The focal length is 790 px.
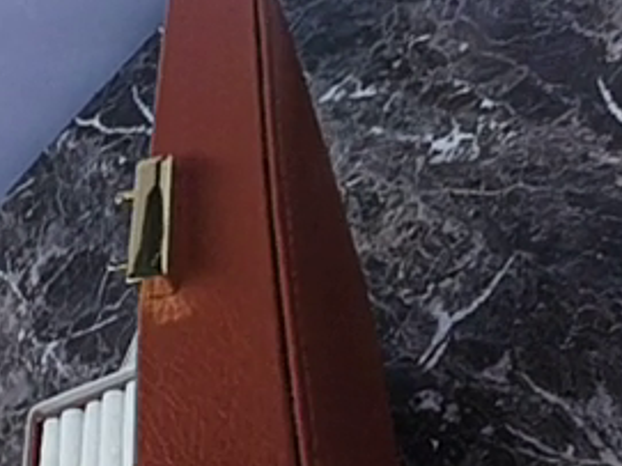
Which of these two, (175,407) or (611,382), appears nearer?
(175,407)

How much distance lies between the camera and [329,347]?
0.510 ft

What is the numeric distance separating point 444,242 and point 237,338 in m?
0.288

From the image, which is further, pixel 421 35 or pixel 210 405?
pixel 421 35

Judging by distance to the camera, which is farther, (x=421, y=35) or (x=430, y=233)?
(x=421, y=35)

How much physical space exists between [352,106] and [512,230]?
167 millimetres

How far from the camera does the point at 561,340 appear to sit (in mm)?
341

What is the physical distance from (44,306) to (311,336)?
0.465 meters

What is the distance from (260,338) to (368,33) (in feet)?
1.504

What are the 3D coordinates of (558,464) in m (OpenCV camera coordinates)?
(0.102, 0.098, 0.308)

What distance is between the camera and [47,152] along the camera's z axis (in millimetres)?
705

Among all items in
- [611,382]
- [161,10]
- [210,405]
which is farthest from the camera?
[161,10]

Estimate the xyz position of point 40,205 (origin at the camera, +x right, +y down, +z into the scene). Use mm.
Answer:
(-234, -23, 654)

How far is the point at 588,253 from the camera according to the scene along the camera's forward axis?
14.15 inches

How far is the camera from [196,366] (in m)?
0.131

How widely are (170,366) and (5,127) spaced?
0.671m

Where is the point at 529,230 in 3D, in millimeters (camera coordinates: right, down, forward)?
(109, -1, 385)

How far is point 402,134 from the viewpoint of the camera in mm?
475

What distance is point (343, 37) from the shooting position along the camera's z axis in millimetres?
569

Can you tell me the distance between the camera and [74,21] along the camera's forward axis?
0.738m

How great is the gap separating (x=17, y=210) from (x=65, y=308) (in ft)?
0.555

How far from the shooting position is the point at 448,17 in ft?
1.708

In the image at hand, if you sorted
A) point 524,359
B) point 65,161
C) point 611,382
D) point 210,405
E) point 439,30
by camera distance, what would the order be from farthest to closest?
point 65,161, point 439,30, point 524,359, point 611,382, point 210,405
